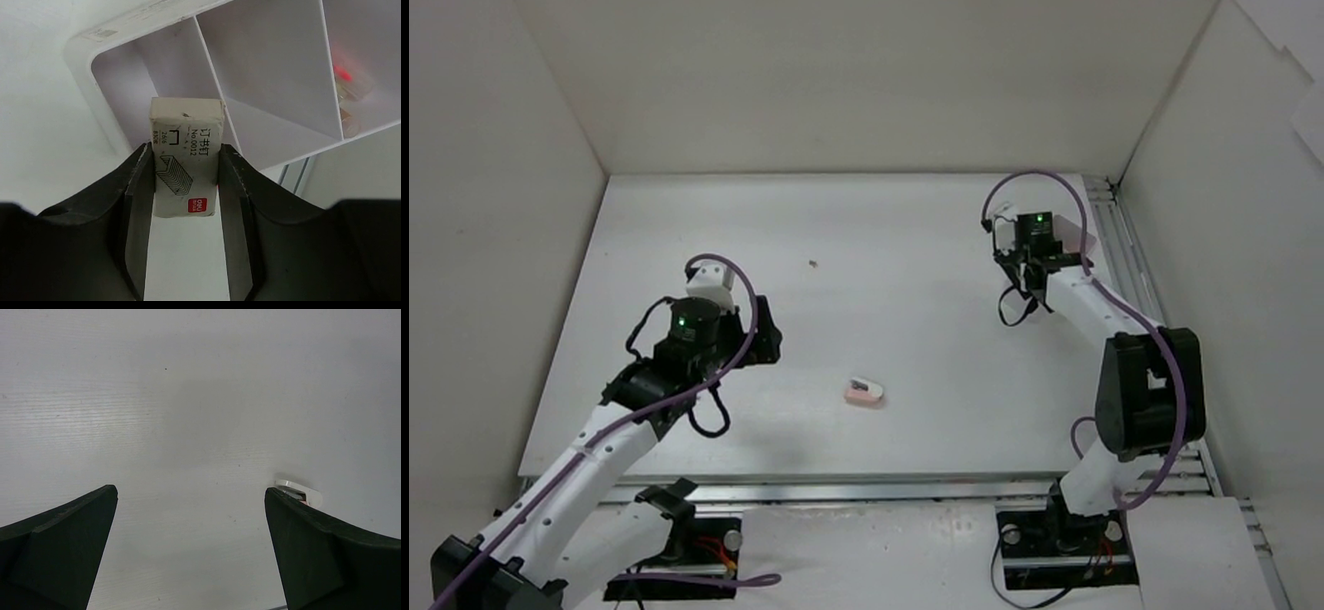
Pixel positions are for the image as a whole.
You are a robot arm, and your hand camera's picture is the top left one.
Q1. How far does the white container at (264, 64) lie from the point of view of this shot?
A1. 0.20 meters

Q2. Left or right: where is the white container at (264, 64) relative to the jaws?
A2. right

